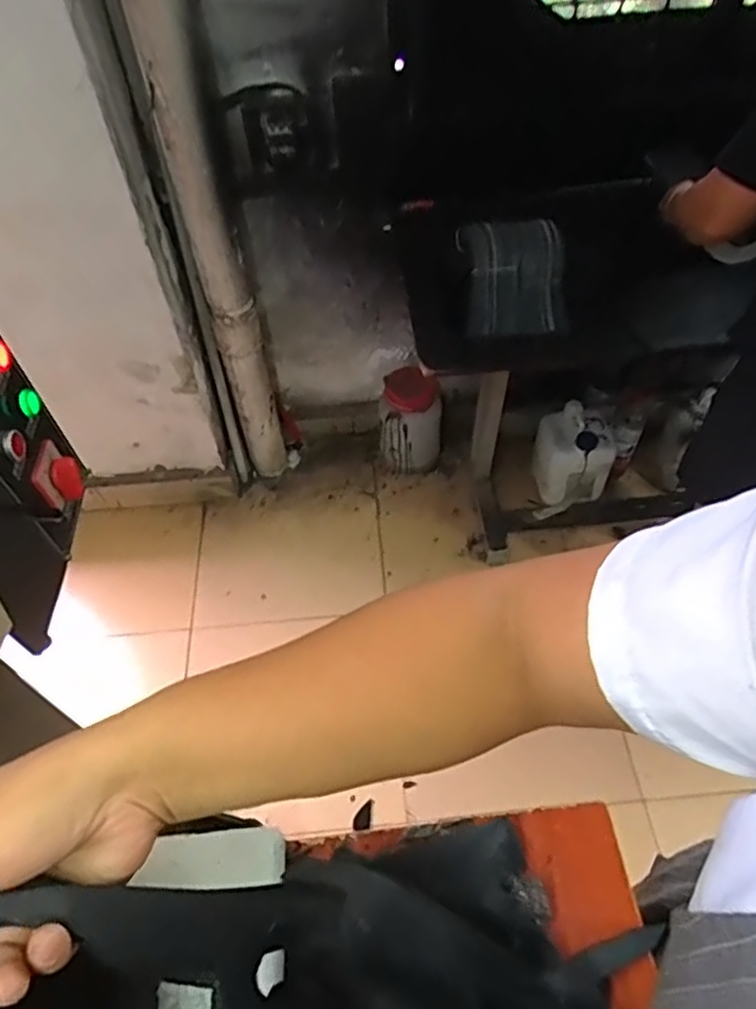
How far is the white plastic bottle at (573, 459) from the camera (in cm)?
174.9
